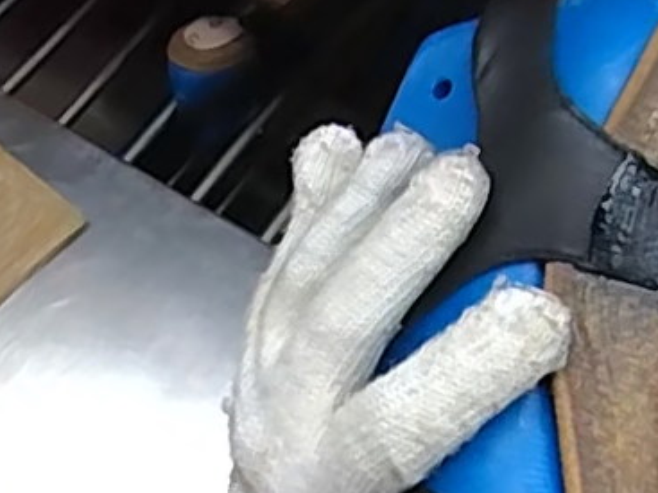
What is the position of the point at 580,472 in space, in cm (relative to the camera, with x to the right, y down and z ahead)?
(5.4, 4.8, 21.9)

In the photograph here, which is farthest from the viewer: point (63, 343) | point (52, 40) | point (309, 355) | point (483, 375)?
point (52, 40)

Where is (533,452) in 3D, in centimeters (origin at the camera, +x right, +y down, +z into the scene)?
(4.6, 4.6, 22.7)

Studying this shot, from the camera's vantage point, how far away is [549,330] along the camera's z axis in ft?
0.73

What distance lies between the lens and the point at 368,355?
0.25 meters

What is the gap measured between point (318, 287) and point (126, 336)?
16.05 inches

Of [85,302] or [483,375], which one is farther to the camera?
[85,302]

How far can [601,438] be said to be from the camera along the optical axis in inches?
8.75

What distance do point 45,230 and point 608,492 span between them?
1.739ft

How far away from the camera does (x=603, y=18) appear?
0.25 meters

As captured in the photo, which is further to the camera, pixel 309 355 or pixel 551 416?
pixel 309 355

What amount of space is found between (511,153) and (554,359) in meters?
0.05

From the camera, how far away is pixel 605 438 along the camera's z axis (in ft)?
0.73

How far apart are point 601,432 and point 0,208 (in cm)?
54.8

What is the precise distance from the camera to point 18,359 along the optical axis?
63.7 cm

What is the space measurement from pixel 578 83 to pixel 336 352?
88 millimetres

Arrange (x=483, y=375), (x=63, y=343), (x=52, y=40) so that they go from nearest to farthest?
(x=483, y=375)
(x=63, y=343)
(x=52, y=40)

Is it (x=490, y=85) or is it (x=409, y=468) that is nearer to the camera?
(x=409, y=468)

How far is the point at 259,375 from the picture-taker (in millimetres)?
269

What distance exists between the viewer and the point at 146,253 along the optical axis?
66.4 centimetres

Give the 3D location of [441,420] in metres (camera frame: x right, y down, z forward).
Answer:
(0.025, 0.038, 0.223)

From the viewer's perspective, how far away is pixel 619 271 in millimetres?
234

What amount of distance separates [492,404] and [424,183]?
5.6 centimetres
